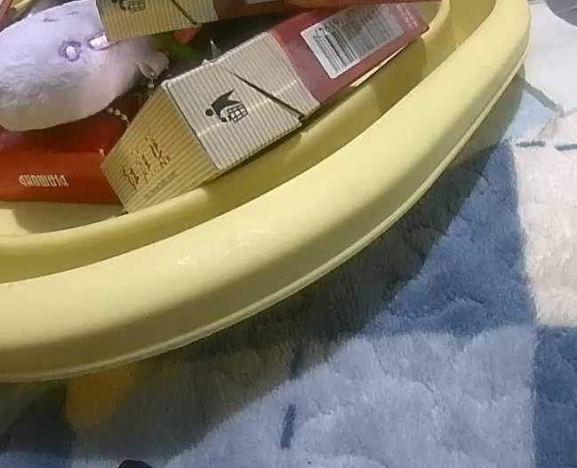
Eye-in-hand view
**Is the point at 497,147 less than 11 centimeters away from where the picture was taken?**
Nope.

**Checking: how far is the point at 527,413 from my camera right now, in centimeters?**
The point at 527,413 has a depth from the camera of 11.6 centimeters.

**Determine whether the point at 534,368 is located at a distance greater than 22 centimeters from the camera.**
Nope.

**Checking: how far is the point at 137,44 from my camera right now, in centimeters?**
The point at 137,44 is at a depth of 17.8 centimeters.

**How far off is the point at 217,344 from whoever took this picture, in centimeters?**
The estimated depth of the point at 217,344 from the camera is 14.1 centimeters.

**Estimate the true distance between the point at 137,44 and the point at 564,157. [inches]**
Going straight from the point at 137,44 to the point at 564,157 covers 5.9 inches.

